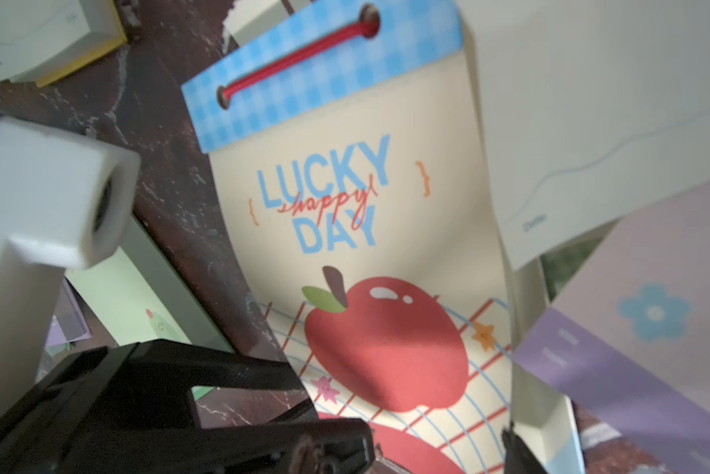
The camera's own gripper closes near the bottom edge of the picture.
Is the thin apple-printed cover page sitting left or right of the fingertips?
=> left
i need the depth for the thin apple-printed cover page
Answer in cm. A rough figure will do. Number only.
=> 10
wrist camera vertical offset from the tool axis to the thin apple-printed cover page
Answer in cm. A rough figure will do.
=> up: 6
